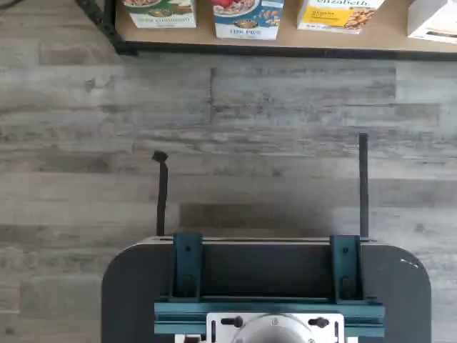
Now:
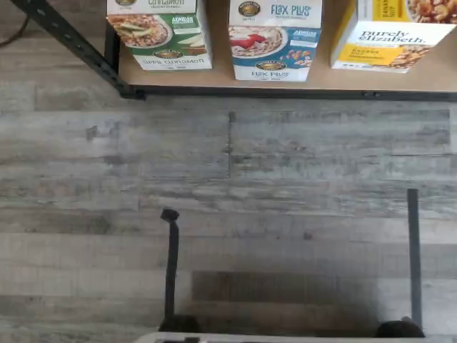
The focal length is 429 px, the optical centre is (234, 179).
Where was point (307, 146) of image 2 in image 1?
[277, 98]
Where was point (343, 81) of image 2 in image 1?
[306, 40]
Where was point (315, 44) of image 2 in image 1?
[281, 5]
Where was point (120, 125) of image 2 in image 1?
[115, 78]
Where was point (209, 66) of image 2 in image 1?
[194, 25]
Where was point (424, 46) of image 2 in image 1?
[369, 9]
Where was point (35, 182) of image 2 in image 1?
[41, 128]
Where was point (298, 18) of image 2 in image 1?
out of view
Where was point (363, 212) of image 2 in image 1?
[323, 153]
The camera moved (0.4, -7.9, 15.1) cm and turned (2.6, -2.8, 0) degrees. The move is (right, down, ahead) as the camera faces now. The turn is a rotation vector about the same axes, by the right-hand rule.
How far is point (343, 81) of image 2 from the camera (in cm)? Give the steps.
Match in image 1: (306, 40)
Lens distortion: small
Without the rotation = (306, 40) rotated by (-2.6, 2.8, 0) degrees = (327, 60)
Parallax in y = 60 - 81 = -21 px
Pixels from centre = 60 - 179 = -119 px
Depth = (focal length * move down - pixels from centre * move ahead) / parallax = (429 * (-7.9) - (-119) * 15.1) / (-21) = (-3389.1 - (-1796.9)) / (-21) = -1592.2 / (-21) = 75.8 cm
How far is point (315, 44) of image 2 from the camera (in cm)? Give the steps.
Match in image 1: (281, 5)
Lens distortion: small
Without the rotation = (281, 5) rotated by (-2.6, 2.8, 0) degrees = (301, 26)
Parallax in y = 26 - 44 = -18 px
Pixels from centre = 26 - 179 = -153 px
Depth = (focal length * move down - pixels from centre * move ahead) / parallax = (429 * (-7.9) - (-153) * 15.1) / (-18) = (-3389.1 - (-2310.3)) / (-18) = -1078.8 / (-18) = 59.9 cm
